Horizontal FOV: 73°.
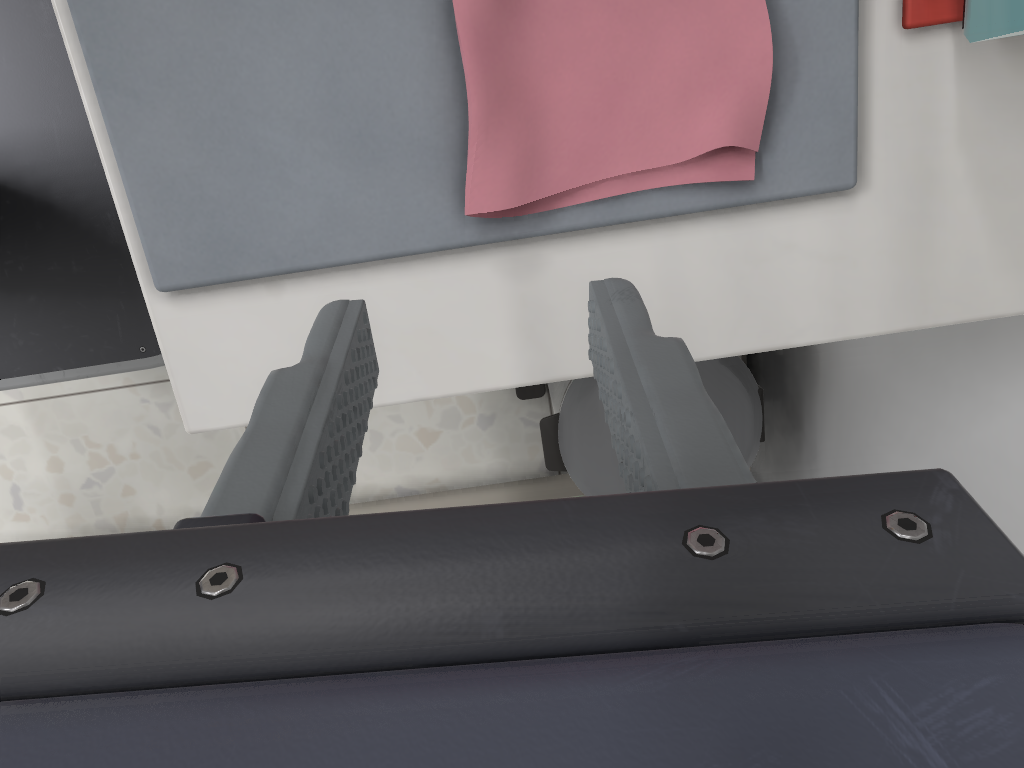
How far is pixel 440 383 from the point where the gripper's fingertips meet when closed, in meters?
0.17

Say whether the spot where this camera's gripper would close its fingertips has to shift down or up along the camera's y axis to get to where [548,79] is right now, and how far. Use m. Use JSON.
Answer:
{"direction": "up", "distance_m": 0.109}

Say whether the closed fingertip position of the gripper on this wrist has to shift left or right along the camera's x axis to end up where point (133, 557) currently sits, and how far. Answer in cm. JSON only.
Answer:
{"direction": "left", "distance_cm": 3.4}

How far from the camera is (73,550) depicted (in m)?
0.08

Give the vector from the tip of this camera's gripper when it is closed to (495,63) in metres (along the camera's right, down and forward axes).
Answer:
(0.001, -0.111, 0.104)

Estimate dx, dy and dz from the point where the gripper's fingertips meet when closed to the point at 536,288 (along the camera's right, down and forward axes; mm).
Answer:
(19, -30, 151)

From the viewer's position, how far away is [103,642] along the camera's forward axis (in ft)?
0.22

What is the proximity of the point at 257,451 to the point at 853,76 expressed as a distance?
11.17 inches

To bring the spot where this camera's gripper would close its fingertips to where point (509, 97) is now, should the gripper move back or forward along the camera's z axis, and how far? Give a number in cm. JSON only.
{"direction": "forward", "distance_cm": 10.9}

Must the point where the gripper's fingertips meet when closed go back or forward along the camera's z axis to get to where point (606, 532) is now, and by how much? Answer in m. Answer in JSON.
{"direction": "back", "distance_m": 0.090}

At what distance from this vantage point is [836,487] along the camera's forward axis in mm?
77

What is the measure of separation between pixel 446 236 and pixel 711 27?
13.5 cm

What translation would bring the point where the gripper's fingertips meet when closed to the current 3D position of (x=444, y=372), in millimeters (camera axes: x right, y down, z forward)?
(-24, 8, 162)

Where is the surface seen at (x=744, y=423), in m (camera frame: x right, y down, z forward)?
(0.274, 0.047, 0.814)

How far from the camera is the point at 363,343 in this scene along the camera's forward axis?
0.15m

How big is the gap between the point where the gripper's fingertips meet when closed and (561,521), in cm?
9.3

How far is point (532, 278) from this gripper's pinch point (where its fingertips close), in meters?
0.15

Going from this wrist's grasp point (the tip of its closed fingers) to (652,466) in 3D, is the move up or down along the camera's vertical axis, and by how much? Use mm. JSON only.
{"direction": "down", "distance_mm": 26}

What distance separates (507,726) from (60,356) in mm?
1034

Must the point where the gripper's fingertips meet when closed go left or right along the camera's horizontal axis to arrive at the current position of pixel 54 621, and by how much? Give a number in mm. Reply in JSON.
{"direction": "left", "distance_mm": 38}
